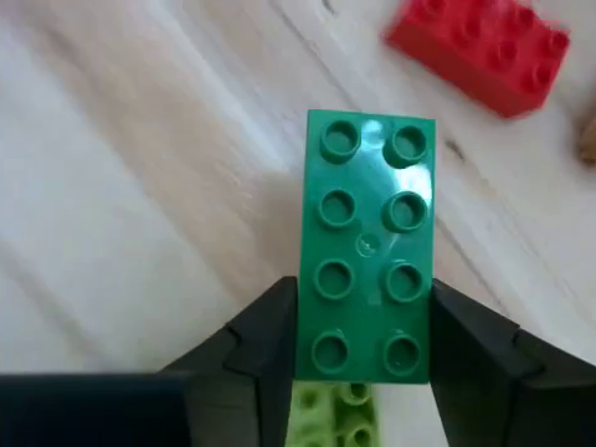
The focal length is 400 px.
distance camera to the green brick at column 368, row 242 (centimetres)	9
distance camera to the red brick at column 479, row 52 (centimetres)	14
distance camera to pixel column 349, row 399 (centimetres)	13
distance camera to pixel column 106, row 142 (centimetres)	14
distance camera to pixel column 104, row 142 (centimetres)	14
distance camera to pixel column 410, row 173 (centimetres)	10
